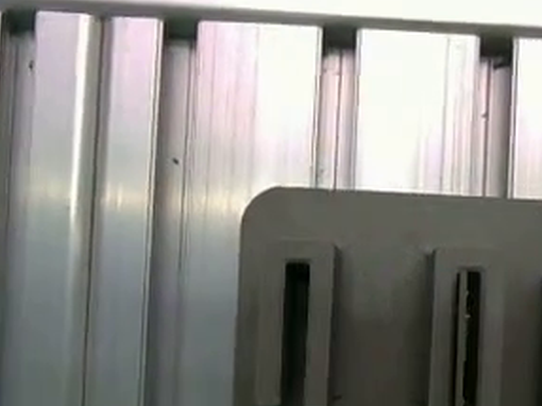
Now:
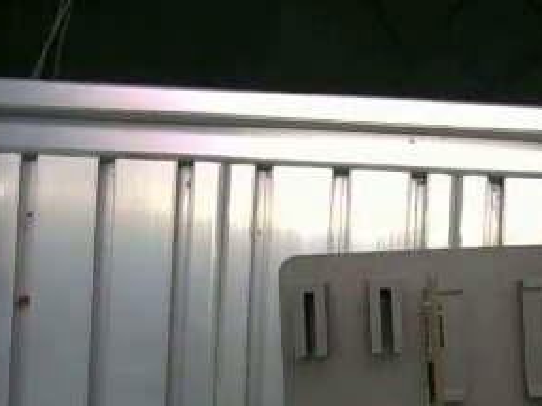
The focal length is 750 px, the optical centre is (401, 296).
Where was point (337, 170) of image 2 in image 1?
[330, 31]
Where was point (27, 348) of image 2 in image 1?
out of view
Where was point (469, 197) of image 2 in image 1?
out of view
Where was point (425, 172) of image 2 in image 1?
[510, 36]
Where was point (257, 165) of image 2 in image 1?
[167, 18]
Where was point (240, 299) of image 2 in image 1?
[130, 290]
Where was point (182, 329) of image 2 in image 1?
[9, 352]
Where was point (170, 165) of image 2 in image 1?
out of view
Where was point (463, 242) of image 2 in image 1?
out of view
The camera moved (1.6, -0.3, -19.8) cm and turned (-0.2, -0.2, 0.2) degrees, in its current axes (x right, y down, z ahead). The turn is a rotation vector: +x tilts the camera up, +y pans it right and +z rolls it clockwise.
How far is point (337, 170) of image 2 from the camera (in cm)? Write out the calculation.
Same point in image 1: (330, 31)
Lens distortion: small
Without the rotation = (330, 31) rotated by (0.2, 0.2, -0.2) degrees = (332, 28)
Shift in y = 28 - 170 = -142 px
Pixels from centre = 28 - 296 = -268 px
Depth = (focal length * move down - pixels from centre * move ahead) / shift = (750 * (-0.3) - (-268) * (-19.8)) / (-142) = (-225 - 5306.4) / (-142) = -5531.4 / (-142) = 39.0 cm
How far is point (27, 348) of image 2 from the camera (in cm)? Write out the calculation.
Same point in image 1: out of view, so can't triangulate
Depth by eye: about 38.1 cm
